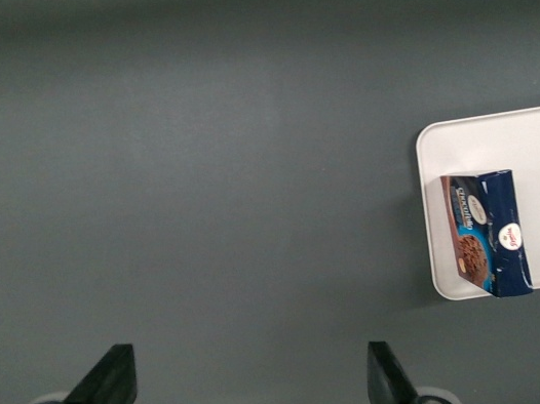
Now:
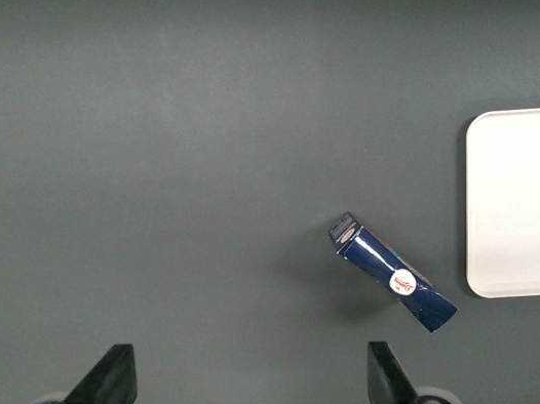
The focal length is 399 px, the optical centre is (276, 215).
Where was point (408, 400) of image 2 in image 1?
on the gripper
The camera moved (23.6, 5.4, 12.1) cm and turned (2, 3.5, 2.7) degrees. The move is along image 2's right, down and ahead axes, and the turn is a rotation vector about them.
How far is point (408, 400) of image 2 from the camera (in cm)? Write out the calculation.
In image 1: it moves with the camera, so can't triangulate
Estimated depth: about 11.0 cm
